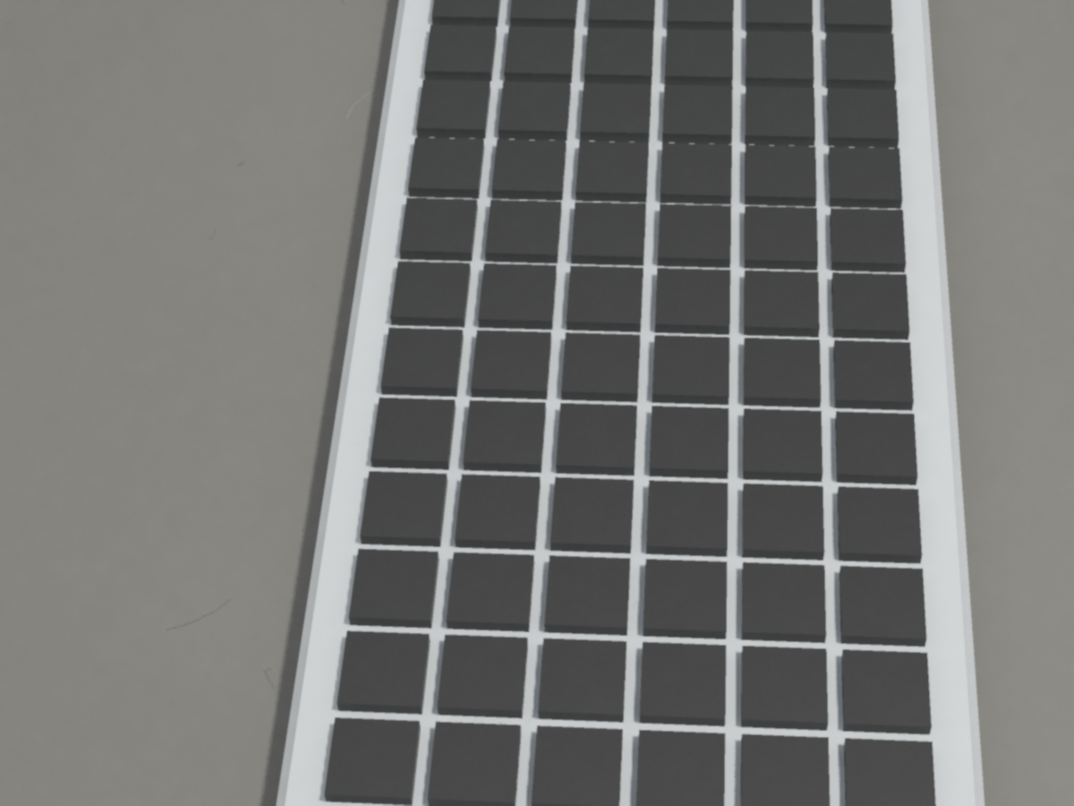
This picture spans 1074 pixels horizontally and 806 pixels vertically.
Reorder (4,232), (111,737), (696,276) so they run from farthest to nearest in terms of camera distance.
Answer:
(4,232)
(696,276)
(111,737)

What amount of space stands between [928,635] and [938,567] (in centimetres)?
1.6

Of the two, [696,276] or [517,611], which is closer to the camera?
[517,611]

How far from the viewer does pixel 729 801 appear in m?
0.390

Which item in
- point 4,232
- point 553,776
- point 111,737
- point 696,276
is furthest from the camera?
point 4,232

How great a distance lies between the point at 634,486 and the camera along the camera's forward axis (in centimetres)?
43.4

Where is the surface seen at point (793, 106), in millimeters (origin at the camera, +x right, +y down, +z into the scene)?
(59, -69, 495)

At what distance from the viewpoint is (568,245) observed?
0.474 meters

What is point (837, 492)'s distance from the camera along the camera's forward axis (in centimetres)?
43.1

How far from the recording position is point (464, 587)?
416 mm

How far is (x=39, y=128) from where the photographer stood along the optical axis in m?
0.522

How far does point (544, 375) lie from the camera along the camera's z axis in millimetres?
448

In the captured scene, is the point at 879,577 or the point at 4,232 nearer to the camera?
the point at 879,577

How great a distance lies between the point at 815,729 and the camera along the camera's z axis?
398mm

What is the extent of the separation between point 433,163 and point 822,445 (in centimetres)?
11.6

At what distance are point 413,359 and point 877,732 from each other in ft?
0.415

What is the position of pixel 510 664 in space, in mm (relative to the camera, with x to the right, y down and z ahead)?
(-5, 50, 405)

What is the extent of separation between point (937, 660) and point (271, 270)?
180mm

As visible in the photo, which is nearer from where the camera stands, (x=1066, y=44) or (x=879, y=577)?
(x=879, y=577)

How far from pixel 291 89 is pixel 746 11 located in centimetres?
11.4

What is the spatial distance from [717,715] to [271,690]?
3.55 inches

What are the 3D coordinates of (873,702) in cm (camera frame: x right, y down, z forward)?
(6.3, 5.6, 39.8)

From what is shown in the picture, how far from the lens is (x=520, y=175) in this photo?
48.4 centimetres
